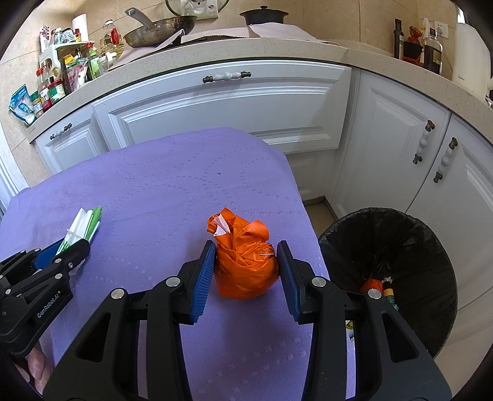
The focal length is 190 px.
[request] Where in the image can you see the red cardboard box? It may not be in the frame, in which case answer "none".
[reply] none
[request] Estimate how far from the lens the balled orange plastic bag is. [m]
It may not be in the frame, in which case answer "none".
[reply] 0.101 m.
